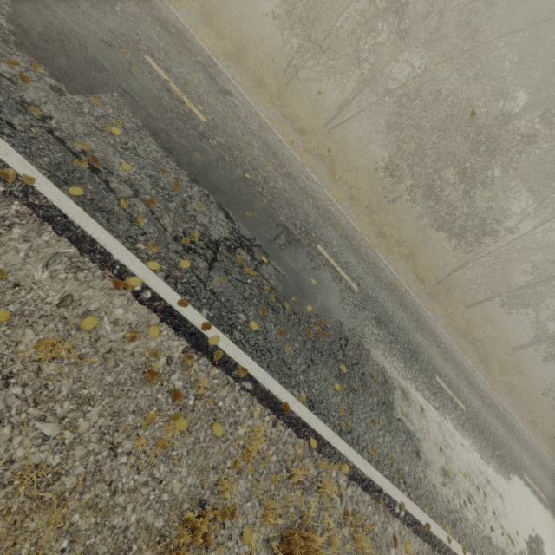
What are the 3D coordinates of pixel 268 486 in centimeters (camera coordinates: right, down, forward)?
(-10, 235, 313)

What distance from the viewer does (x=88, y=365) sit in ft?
8.26

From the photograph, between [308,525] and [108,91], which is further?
[108,91]

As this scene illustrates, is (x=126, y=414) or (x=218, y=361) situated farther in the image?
(x=218, y=361)

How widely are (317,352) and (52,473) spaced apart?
3449mm

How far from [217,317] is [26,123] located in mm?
3006

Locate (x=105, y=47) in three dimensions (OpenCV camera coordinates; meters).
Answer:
(-2.81, -3.76, 4.54)

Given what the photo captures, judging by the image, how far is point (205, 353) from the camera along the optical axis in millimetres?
3320

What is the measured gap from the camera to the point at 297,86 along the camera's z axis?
1397cm

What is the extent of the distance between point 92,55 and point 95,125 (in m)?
1.56

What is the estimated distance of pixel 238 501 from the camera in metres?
2.84

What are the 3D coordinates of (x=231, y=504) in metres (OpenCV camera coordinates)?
(-0.46, 2.27, 2.78)

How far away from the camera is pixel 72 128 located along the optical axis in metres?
3.39

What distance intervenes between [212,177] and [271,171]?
228 centimetres

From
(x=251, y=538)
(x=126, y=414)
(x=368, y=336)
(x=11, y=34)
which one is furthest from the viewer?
(x=368, y=336)

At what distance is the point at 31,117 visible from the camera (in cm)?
311

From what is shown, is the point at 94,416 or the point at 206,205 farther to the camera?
the point at 206,205

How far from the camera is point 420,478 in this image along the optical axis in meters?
4.88

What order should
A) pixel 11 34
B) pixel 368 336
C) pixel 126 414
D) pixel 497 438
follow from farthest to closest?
pixel 497 438, pixel 368 336, pixel 11 34, pixel 126 414

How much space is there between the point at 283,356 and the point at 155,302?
6.28 ft

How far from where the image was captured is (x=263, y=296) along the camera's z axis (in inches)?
170

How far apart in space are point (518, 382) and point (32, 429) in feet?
69.0

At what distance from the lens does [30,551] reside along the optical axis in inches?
71.4
